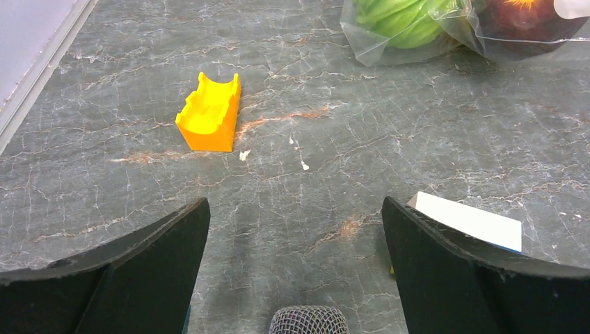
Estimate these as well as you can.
How far is the cabbage from the fingertips along the camera's axes (x right, y down, z forward)? Express x, y, z in inches as the signed offset from the fingertips to it.
=> (3.0, -5.3, 3.0)
